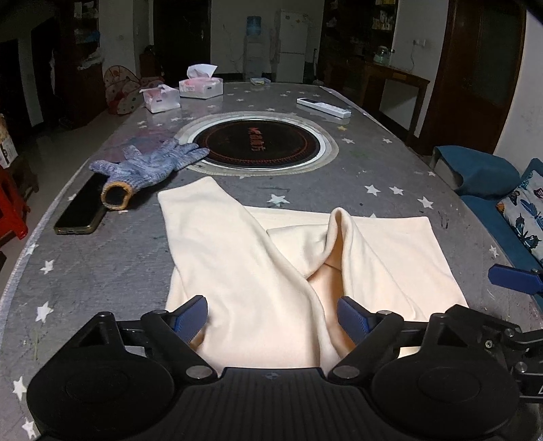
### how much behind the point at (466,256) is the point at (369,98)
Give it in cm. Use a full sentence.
In this image, the point at (369,98) is behind the point at (466,256) by roughly 249.2 cm.

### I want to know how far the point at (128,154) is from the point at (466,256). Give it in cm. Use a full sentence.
The straight-line distance between the point at (128,154) and the point at (466,256) is 54.3 cm.

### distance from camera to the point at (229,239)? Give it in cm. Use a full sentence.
The z-distance from the camera to the point at (229,239) is 24.0 cm.

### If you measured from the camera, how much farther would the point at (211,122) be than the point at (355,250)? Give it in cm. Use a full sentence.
From the viewpoint, the point at (211,122) is farther than the point at (355,250) by approximately 31.9 cm.

